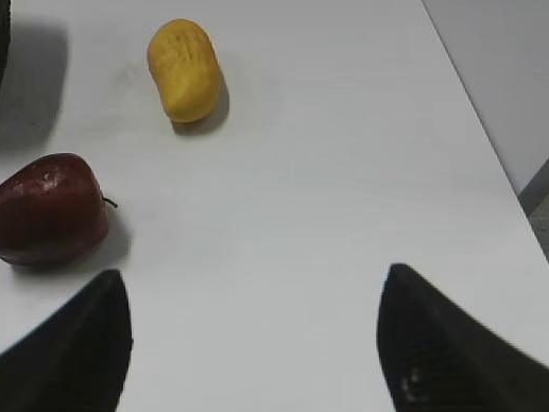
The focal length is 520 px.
Give me the range from the camera to pixel (369, 87).
1. 107.9 cm
2. 34.0 cm
3. 49.9 cm
4. 73.4 cm
=> 3
What's the z-distance of the orange-yellow oblong fruit at (184, 68) from the camera?
1. 90.0 cm
2. 43.9 cm
3. 184.6 cm
=> 2
what is distance of the red apple at (41, 210) to the camera
1. 158.1 cm
2. 33.1 cm
3. 72.4 cm
4. 15.2 cm
=> 2
Which has more distance from the camera: pixel (395, 298) or pixel (360, 258)?
1. pixel (395, 298)
2. pixel (360, 258)
=> 2
How far off is pixel (274, 126) from whoever took this picture?
1. 46.6 cm
2. 70.2 cm
3. 20.5 cm
4. 30.9 cm
=> 1
What is the true 3D distance from pixel (360, 258) to pixel (395, 298)?
1. 5.9 cm
2. 27.4 cm
3. 12.7 cm
=> 2
Report the depth value at pixel (509, 104).
1. 43.8 cm
2. 92.8 cm
=> 1
What's the distance to pixel (298, 229) from the camera position?
1. 58.4 cm
2. 39.7 cm
=> 2
